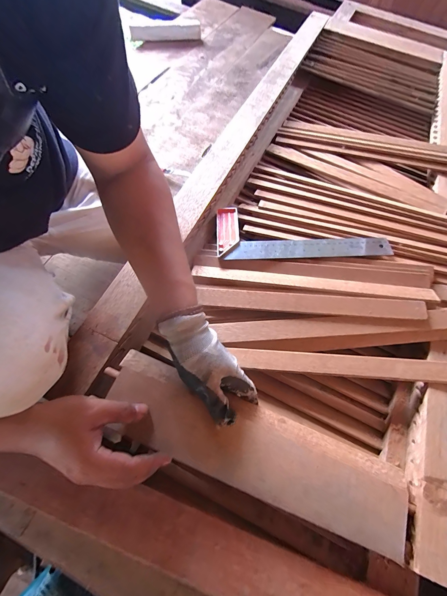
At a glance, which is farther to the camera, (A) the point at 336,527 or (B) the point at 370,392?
(B) the point at 370,392

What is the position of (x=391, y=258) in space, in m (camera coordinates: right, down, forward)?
(0.292, -0.069, 0.466)

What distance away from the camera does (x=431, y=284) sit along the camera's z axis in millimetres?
451

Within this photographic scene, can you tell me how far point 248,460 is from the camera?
12.35 inches

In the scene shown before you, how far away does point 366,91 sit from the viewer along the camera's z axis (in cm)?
75.7

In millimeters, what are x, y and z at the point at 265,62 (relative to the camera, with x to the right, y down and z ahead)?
(186, -1051, 1196)

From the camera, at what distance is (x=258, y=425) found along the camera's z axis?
0.335 meters

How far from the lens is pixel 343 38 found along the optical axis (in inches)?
32.24

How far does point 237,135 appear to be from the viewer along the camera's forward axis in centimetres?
57.9

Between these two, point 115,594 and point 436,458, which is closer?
point 115,594

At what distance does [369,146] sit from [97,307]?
681 mm

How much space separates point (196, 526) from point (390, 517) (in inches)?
8.63

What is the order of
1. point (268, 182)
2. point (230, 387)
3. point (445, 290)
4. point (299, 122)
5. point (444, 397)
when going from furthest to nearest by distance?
point (299, 122) → point (268, 182) → point (445, 290) → point (444, 397) → point (230, 387)

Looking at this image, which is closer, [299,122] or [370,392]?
[370,392]

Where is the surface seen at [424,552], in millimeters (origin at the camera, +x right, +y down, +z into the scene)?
(225, 284, 299)

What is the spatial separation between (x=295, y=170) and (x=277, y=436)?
0.544 m

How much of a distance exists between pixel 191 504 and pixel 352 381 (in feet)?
0.948

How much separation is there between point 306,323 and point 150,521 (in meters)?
0.322

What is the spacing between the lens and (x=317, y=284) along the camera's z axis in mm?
435

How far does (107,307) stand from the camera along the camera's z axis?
39.1 cm

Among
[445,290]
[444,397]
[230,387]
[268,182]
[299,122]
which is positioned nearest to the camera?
[230,387]

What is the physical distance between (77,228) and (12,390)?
28.6 centimetres

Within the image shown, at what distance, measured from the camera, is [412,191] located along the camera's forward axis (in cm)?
53.9
